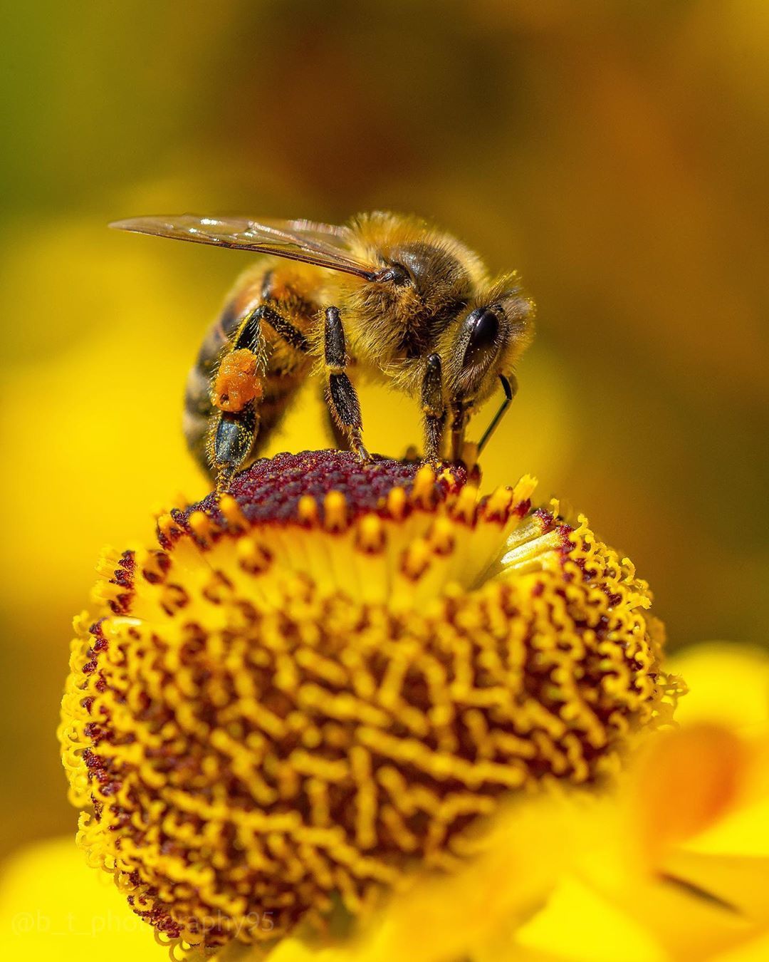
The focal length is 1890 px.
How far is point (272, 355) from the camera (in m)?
0.06
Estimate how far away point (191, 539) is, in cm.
5.2
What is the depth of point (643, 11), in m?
0.08
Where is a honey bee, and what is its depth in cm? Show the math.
Pixel: (347, 331)
Opposite edges: (206, 337), (532, 319)
Size in the image = √((532 − 206)² + (337 − 319)²) = 326 px
True size ≈ 1.0 cm
Depth = focal length × true size / size in the image = 1890 × 1.0 / 326 = 5.8 cm
